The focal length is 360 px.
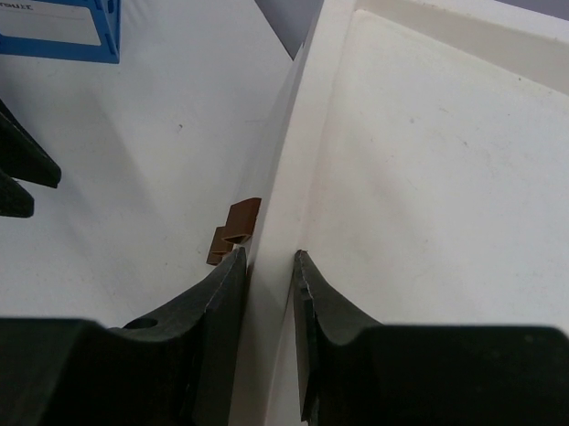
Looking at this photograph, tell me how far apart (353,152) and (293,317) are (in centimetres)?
8.4

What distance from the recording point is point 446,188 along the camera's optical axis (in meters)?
0.178

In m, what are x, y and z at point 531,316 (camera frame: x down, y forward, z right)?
(0.053, 0.179, 0.125)

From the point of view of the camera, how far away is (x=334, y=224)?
0.164m

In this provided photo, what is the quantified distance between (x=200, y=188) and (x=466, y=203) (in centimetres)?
27.3

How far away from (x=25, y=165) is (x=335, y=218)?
0.675ft

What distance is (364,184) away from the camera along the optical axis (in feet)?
0.561

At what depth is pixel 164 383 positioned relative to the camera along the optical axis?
0.054 m

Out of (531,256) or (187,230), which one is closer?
(531,256)

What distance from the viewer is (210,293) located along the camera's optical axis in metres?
0.096

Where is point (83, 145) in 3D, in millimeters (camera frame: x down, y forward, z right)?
(-68, 363, -204)

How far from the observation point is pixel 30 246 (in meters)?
0.332

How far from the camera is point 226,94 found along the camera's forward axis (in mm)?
413

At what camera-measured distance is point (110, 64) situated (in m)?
0.388

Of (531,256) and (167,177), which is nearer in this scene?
(531,256)

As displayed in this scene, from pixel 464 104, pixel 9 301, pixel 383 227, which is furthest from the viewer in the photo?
pixel 9 301

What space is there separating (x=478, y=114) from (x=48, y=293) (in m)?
0.373

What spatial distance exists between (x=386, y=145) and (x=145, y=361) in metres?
0.157

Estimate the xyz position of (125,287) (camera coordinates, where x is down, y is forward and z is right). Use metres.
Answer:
(0.072, 0.345, -0.154)

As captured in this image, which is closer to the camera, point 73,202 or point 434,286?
point 434,286

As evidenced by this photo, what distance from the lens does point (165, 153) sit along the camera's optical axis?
1.251 ft

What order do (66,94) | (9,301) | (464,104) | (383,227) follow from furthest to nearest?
(66,94) > (9,301) > (464,104) > (383,227)

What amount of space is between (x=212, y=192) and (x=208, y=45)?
0.178 meters
